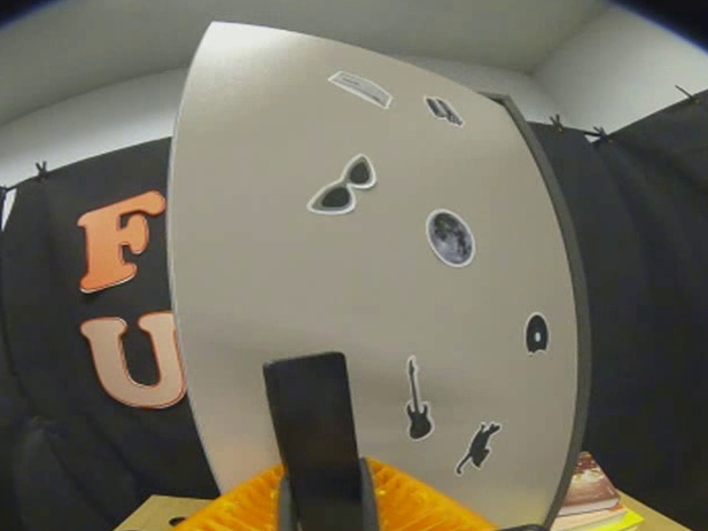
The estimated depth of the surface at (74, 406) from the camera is 74.8 centimeters.
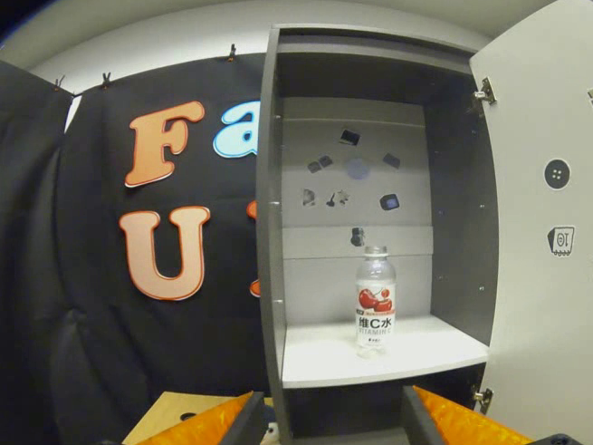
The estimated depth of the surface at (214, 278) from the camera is 81.9 centimeters.
